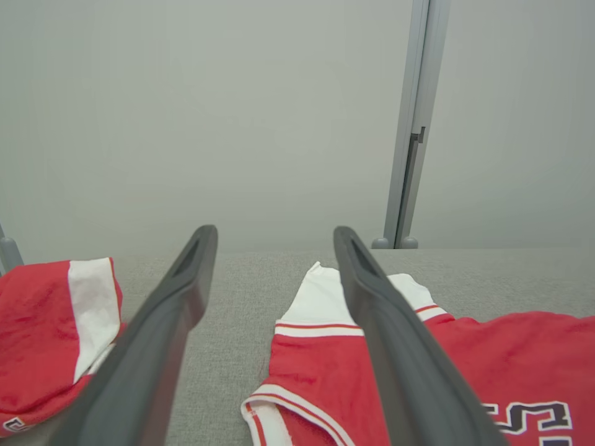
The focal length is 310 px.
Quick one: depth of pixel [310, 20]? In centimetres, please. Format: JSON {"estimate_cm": 56}
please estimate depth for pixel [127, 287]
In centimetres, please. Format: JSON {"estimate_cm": 36}
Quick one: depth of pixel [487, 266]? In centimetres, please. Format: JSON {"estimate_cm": 41}
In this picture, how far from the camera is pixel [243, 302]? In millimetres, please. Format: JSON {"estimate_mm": 331}
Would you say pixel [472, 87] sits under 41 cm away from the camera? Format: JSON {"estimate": false}
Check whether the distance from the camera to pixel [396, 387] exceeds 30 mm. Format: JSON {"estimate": true}
